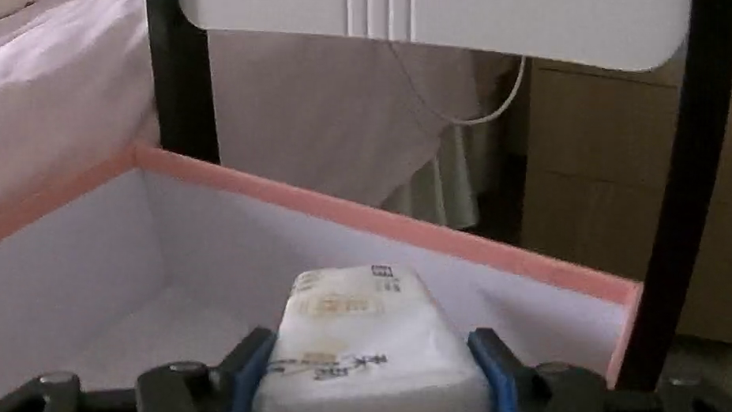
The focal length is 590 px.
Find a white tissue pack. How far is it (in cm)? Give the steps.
Position in the image: (371, 400)
Opposite edges: (266, 377), (490, 397)
Apparent span = sqrt((490 - 266)^2 + (397 - 377)^2) = 225 px
True span: about 4.5 cm
Depth = focal length * true span / apparent span = 590 * 4.5 / 225 = 11.8 cm
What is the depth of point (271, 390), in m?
0.11
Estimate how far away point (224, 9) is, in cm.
33.7
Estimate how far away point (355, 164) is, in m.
0.60
